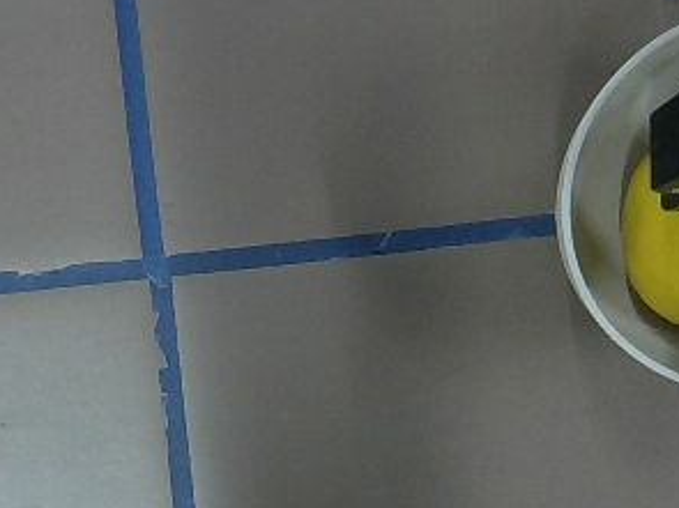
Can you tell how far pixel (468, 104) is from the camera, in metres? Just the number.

0.502

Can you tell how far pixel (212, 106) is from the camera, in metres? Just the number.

0.488

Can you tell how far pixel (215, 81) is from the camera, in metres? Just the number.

0.489

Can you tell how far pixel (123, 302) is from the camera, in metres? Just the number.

0.480

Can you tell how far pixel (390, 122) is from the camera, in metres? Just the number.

0.498

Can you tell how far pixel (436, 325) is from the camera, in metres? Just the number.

0.498

